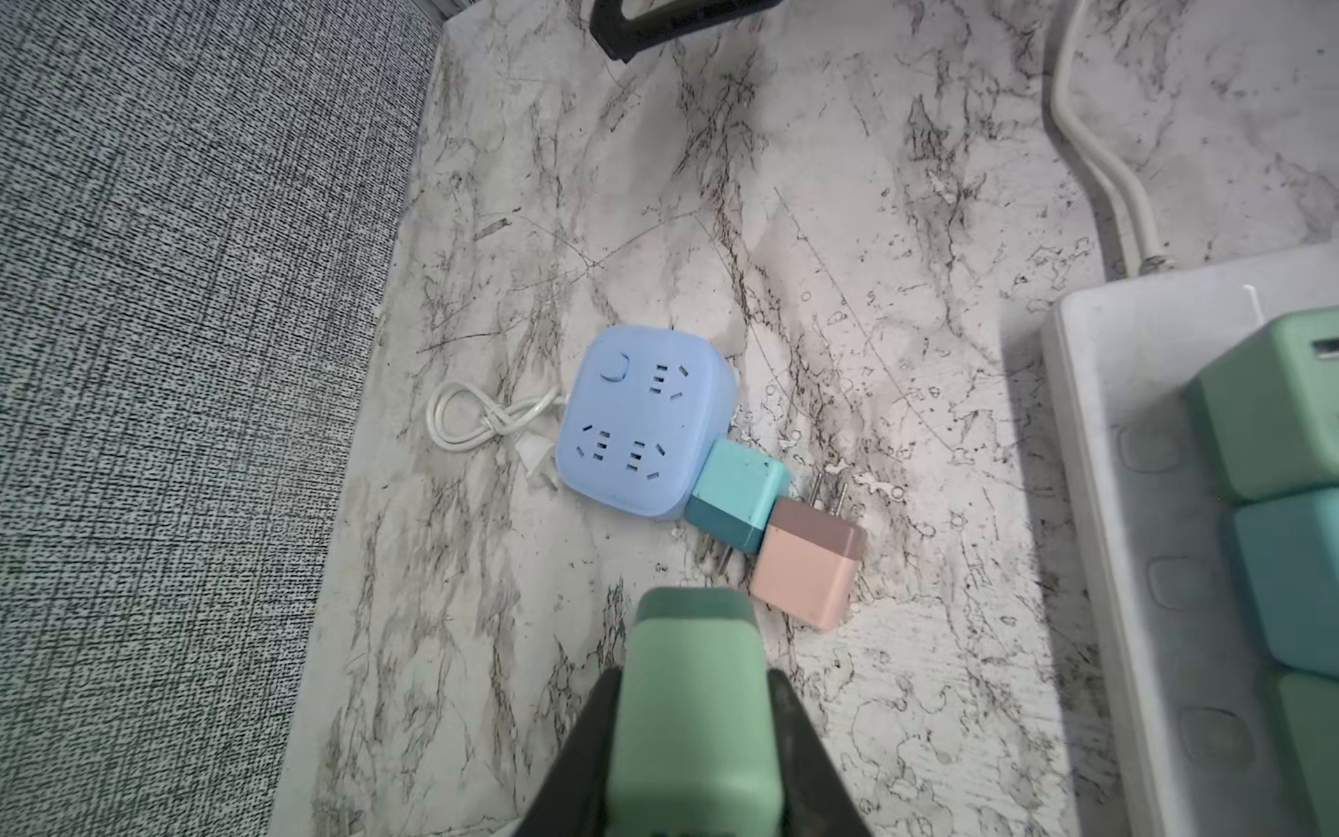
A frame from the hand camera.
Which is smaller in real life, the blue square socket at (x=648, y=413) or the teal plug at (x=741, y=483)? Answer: the teal plug
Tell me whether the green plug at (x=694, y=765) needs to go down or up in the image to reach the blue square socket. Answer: up
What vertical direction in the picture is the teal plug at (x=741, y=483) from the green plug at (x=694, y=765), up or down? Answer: up
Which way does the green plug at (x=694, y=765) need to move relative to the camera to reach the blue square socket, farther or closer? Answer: farther
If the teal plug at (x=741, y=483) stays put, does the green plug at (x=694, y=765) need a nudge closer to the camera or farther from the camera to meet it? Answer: farther
